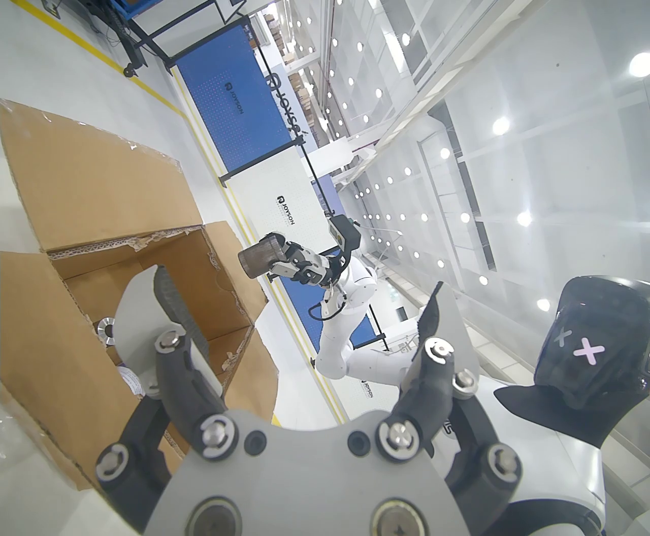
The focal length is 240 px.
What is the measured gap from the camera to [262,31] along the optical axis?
367.9cm

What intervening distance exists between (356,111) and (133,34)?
600.9 cm

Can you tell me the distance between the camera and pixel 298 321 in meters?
3.59

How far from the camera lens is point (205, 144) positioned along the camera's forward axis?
3.00 metres

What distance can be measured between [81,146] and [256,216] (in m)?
3.08

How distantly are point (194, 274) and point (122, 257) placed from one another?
135 millimetres

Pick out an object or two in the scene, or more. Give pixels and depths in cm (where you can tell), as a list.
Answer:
- ring [105, 328]
- box [101, 173]: 24.1 cm
- cylinder [261, 260]: 41.4 cm

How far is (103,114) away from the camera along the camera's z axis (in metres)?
1.43

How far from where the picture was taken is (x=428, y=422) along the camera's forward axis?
0.06m

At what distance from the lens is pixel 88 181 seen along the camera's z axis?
0.733 ft

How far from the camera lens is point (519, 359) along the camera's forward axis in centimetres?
505.0

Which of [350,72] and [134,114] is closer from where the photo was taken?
[134,114]

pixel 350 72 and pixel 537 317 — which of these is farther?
pixel 350 72

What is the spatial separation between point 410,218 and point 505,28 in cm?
440.4

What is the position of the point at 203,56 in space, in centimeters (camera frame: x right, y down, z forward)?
(-127.3, -258.2, 272.9)

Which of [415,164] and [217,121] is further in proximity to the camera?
[415,164]

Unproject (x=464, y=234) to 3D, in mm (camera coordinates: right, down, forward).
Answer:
(3585, -898, 5564)

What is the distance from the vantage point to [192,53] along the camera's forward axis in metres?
2.73
